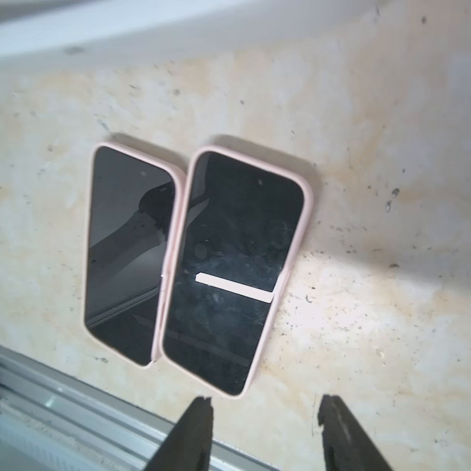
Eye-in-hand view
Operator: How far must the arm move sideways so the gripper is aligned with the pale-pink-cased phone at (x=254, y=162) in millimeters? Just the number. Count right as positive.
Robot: -8
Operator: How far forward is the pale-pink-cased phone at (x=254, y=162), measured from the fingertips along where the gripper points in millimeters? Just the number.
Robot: 83
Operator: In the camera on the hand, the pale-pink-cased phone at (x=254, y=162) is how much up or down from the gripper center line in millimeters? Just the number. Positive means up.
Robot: 63
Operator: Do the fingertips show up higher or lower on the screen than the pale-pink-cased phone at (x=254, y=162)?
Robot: lower
